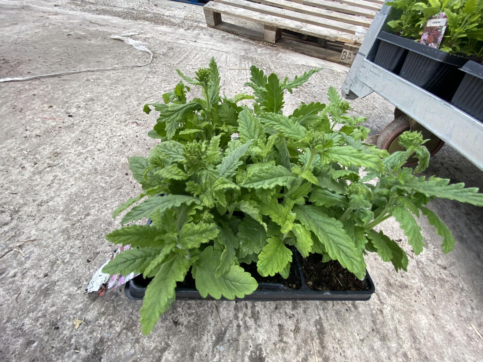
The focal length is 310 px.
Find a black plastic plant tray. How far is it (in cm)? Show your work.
Pixel: (265, 289)
Opposite edges: (124, 289), (373, 289)
Span in pixels = 373 - 124 = 249 px
Real span: about 31.3 cm
Depth = focal length * real span / span in pixels = 310 * 31.3 / 249 = 39.0 cm
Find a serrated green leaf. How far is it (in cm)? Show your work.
Pixel: (162, 290)
Opposite edges: (142, 330), (180, 255)
Span in pixels = sqrt((180 - 142)^2 + (330 - 255)^2) = 84 px
Real span: about 8.0 cm
Depth = focal length * real span / span in pixels = 310 * 8.0 / 84 = 29.5 cm
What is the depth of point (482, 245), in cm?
57.6
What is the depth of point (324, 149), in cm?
30.3
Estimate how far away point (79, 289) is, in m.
0.420
